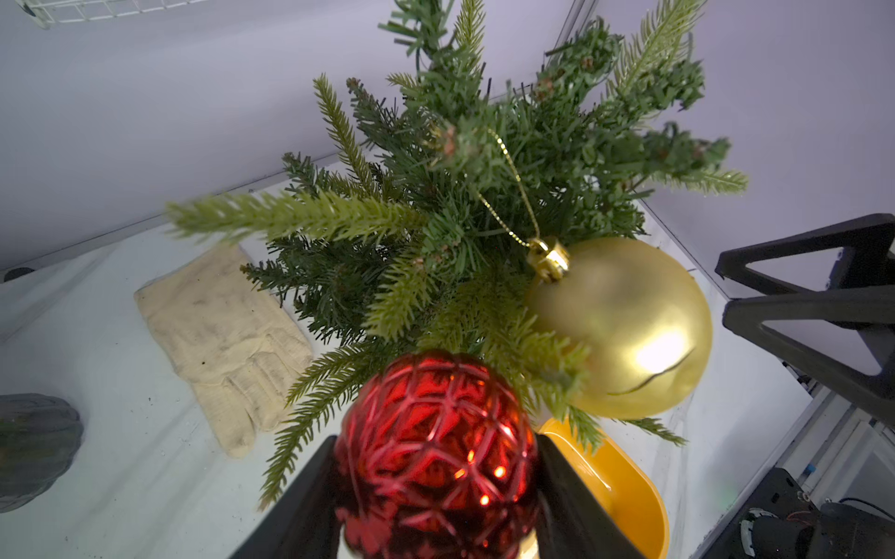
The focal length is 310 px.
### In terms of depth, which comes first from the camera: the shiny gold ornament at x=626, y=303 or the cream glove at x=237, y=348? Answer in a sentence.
Of the shiny gold ornament at x=626, y=303 and the cream glove at x=237, y=348, the shallower in depth is the shiny gold ornament.

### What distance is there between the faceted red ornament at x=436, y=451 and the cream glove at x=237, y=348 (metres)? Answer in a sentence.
The straight-line distance between the faceted red ornament at x=436, y=451 and the cream glove at x=237, y=348 is 0.422 m.

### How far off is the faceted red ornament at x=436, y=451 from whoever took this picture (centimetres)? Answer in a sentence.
The faceted red ornament at x=436, y=451 is at a depth of 6.8 cm.

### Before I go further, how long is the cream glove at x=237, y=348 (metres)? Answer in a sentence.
The real-world length of the cream glove at x=237, y=348 comes to approximately 0.240 m.

